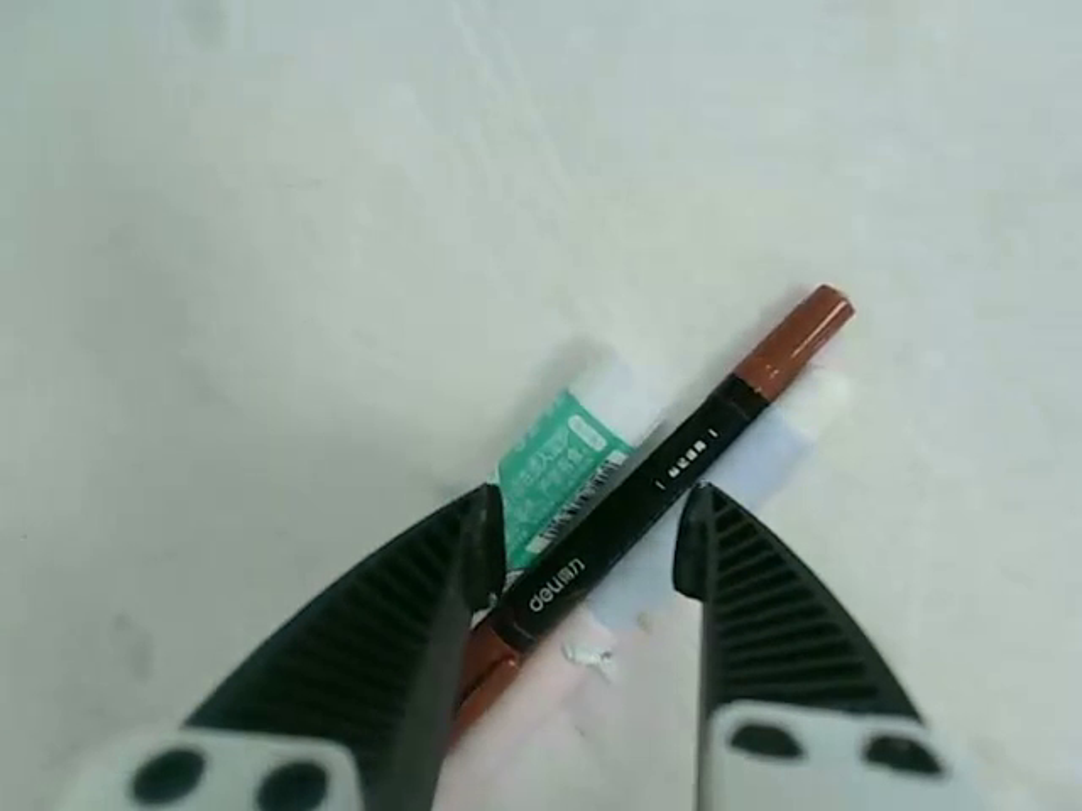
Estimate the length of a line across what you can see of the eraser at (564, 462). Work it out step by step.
Physical size ≈ 2.0 cm
Edge pixels: (528, 429), (595, 491)
Apparent size = √((595 − 528)² + (491 − 429)²) = 91 px
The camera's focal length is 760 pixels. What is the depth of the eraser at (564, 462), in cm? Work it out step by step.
Depth = focal length × physical size / apparent size = 760 × 2.0 / 91 = 16.7 cm
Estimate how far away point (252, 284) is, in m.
0.179
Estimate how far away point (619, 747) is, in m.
0.182
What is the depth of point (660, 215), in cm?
16.8
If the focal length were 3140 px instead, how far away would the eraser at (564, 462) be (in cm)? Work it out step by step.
Depth = focal length × physical size / apparent size = 3140 × 2.0 / 91 = 69.0 cm
